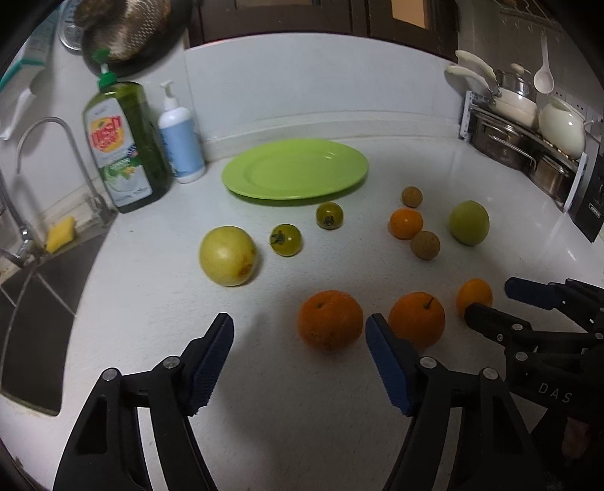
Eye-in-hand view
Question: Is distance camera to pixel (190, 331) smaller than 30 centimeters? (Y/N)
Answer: Y

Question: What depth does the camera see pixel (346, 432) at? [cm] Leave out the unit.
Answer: 10.9

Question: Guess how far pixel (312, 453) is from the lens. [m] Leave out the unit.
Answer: 0.101

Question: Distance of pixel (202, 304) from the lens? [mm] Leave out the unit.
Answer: 184

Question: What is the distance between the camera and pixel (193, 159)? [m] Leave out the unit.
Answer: 0.338

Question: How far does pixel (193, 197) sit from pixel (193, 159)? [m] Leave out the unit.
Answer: 0.077

